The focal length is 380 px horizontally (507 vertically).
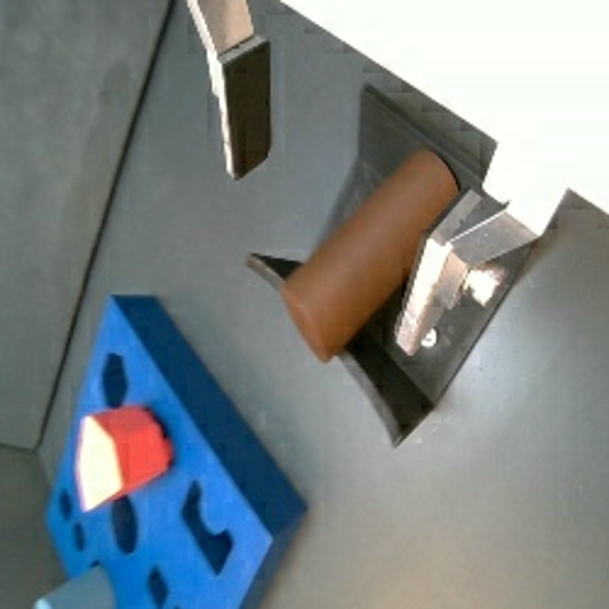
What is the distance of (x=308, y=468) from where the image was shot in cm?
29.9

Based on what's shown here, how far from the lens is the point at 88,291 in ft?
1.513

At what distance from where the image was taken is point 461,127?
0.242 meters

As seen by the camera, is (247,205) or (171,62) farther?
(171,62)

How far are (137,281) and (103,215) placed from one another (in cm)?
8.6

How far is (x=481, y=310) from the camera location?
229 millimetres

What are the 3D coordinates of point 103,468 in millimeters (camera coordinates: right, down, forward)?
(-147, 90, 273)

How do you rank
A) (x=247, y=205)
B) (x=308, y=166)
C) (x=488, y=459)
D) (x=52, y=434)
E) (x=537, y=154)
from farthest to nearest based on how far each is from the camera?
1. (x=52, y=434)
2. (x=247, y=205)
3. (x=308, y=166)
4. (x=488, y=459)
5. (x=537, y=154)

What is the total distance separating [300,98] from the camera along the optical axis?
0.304m

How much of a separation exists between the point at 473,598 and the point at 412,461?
0.229 feet

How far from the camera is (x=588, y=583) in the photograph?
0.681 feet

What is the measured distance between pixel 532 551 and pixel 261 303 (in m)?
0.225

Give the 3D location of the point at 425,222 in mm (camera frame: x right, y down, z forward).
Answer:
(65, -33, 205)

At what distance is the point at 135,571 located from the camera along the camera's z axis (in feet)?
1.096

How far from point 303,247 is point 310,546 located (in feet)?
0.582

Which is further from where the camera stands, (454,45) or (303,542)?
(303,542)

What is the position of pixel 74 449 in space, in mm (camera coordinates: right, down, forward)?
(-240, 113, 388)

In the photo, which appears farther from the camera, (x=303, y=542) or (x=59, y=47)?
(x=59, y=47)

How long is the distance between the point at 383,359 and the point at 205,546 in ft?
0.593

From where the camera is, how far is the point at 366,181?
26.8 centimetres

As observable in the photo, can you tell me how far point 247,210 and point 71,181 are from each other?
0.747 feet

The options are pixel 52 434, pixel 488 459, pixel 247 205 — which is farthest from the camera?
pixel 52 434

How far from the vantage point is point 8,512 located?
46.8cm
